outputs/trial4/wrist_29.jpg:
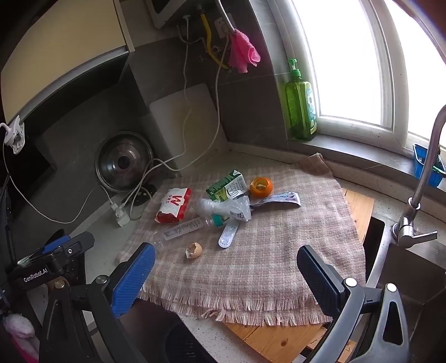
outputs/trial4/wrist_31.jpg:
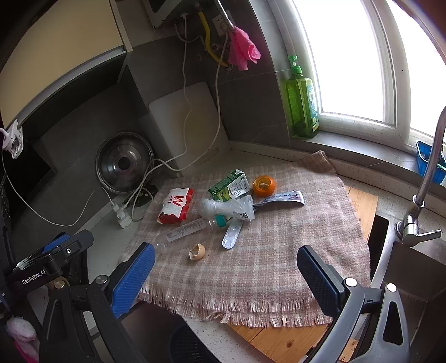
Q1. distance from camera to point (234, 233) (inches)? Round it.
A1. It's roughly 16 inches from the lens.

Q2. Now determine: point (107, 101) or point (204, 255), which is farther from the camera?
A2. Point (107, 101) is the farther one.

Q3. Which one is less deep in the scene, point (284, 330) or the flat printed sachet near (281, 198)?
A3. It looks like point (284, 330) is nearer.

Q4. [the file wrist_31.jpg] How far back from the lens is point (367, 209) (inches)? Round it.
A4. I'd estimate 13 inches.

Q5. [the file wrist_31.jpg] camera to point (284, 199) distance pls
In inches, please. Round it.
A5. Point (284, 199) sits about 16 inches away.

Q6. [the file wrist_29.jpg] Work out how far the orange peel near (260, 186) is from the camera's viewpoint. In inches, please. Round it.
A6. Approximately 20 inches.

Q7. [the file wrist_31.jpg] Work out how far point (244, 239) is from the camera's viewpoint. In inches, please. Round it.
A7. That's 15 inches.

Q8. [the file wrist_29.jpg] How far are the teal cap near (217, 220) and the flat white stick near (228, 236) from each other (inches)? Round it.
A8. Straight line: 2 inches.

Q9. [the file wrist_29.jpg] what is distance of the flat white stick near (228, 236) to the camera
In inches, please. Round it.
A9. About 16 inches.

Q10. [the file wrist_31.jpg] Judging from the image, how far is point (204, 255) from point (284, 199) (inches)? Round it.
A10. It's about 9 inches.

